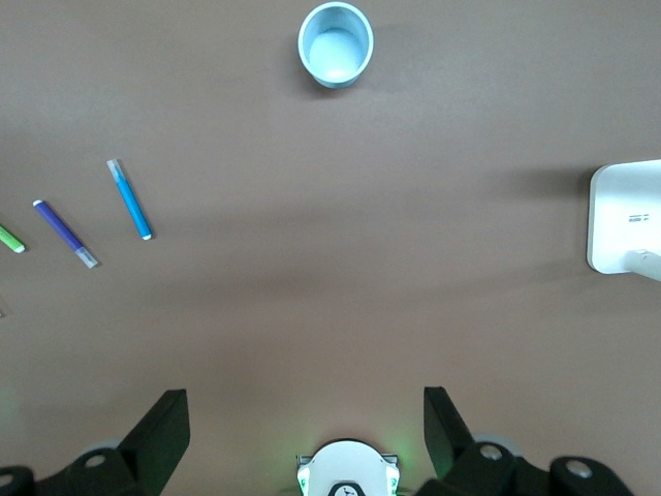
additional distance the spot at pixel x=83, y=357 beyond the spot at pixel x=450, y=190 - 4 inches
additional distance the spot at pixel x=233, y=304 beyond the spot at pixel x=455, y=51 - 4 inches
straight-line distance the spot at pixel x=450, y=190 to the spot at pixel x=13, y=318 - 30 inches
range to the spot at pixel x=98, y=390 - 29 inches
Euclidean the spot at pixel x=455, y=51–the spot at pixel x=83, y=357 - 31 inches
depth reading for the spot at pixel x=13, y=318 - 27 inches
camera-to-spot at pixel x=597, y=455 distance - 28 inches
